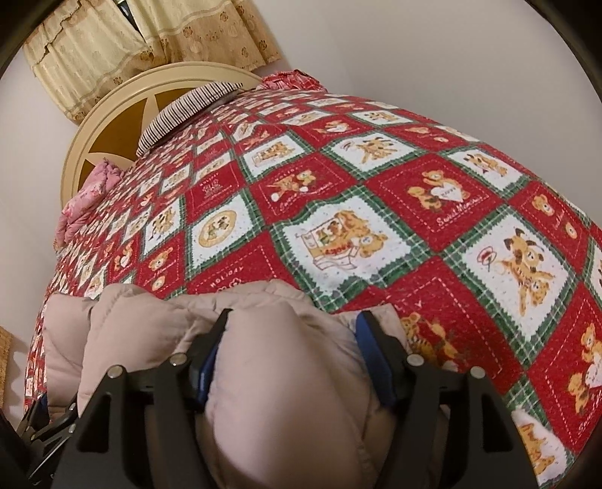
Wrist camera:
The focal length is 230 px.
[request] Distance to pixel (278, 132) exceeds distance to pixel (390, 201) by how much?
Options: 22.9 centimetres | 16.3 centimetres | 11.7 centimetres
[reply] 16.3 centimetres
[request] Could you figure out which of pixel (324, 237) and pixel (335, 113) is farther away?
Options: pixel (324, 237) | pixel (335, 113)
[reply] pixel (335, 113)
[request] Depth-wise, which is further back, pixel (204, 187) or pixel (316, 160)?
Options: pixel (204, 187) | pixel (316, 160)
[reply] pixel (204, 187)
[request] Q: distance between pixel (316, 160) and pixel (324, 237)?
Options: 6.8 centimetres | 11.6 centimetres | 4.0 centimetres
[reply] 11.6 centimetres
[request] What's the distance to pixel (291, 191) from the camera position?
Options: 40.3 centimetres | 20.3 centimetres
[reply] 20.3 centimetres
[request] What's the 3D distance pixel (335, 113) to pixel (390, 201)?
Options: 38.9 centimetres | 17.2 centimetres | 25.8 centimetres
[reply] 25.8 centimetres
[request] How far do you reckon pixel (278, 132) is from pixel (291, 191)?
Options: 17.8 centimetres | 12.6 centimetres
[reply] 17.8 centimetres
